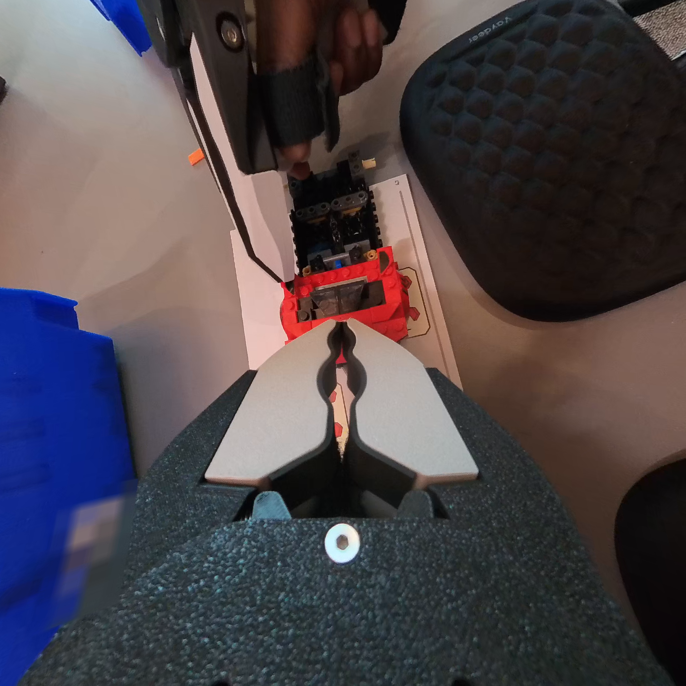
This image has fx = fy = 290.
> Please compare the spot at (331, 258) and the spot at (273, 41) and say which is nearer to the camera. Answer in a sentence.
I'd say the spot at (273, 41).
> What's nearer the camera in this picture, the spot at (1, 583) or the spot at (3, 181)? Answer in a sentence.
That would be the spot at (1, 583).
> Estimate the real-world distance between the spot at (3, 181) and the spot at (1, 583). Tell me briefly.
approx 14.3 inches
